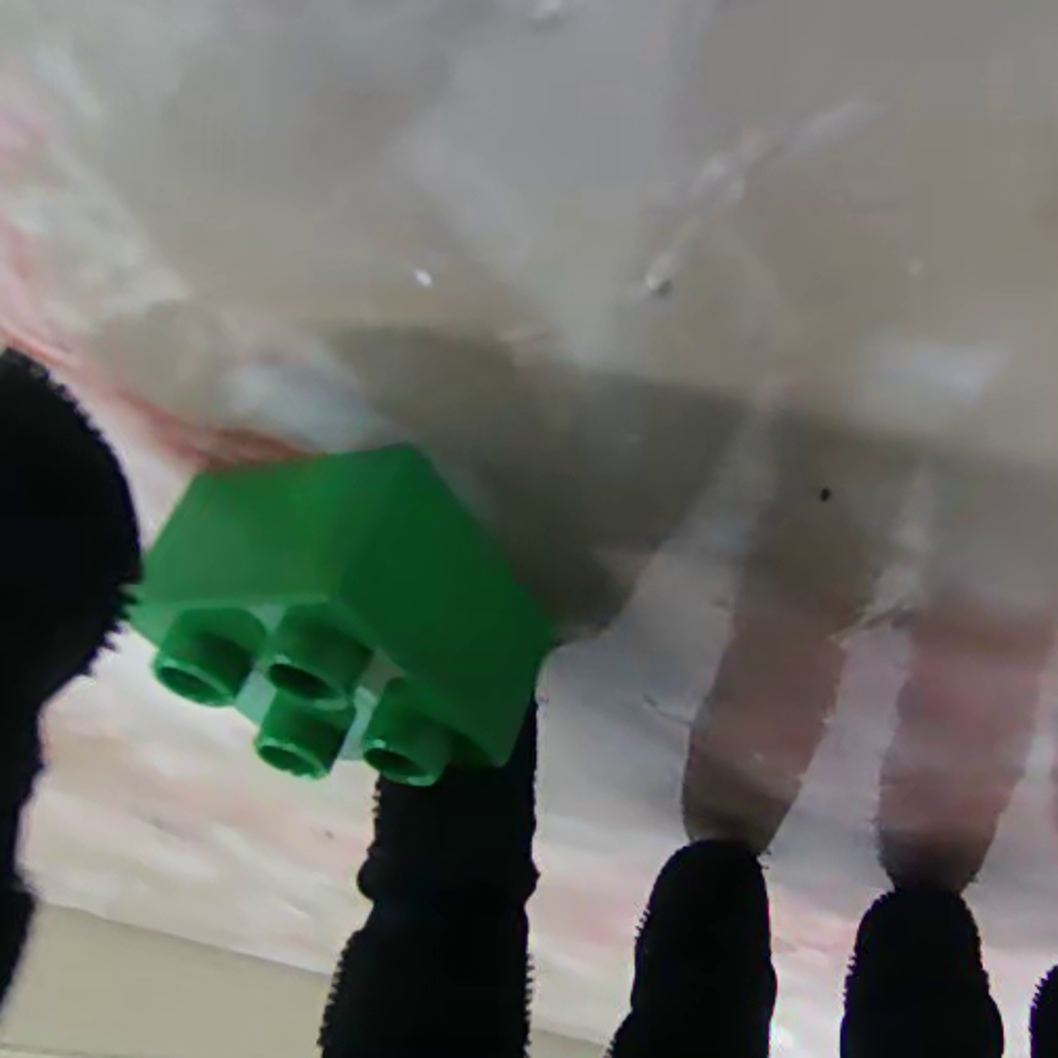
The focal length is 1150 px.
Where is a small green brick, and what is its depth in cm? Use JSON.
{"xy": [336, 614], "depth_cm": 11.2}
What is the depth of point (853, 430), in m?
0.102
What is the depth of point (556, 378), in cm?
10.6
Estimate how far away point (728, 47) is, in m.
0.076
